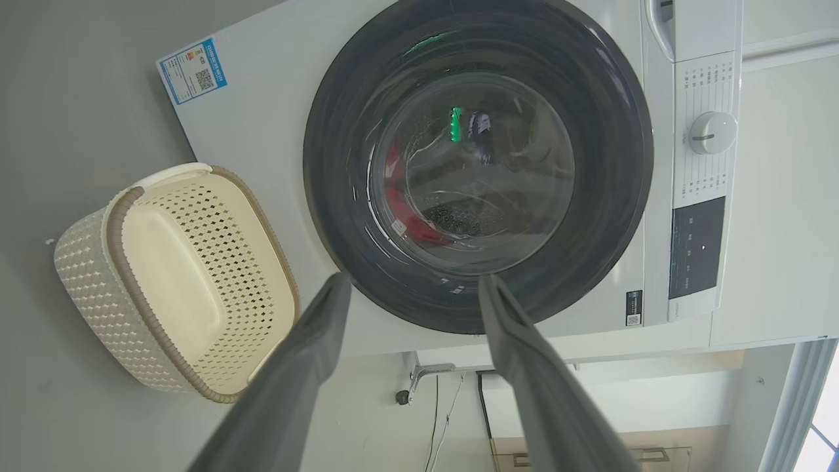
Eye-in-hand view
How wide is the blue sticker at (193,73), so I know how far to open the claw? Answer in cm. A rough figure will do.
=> 6 centimeters
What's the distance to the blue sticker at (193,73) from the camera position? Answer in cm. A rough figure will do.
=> 45 centimeters
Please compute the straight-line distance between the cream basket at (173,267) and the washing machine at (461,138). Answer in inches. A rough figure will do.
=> 20 inches
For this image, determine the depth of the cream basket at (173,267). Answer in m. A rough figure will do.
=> 0.50 meters
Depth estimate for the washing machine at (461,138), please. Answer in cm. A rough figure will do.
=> 49 centimeters
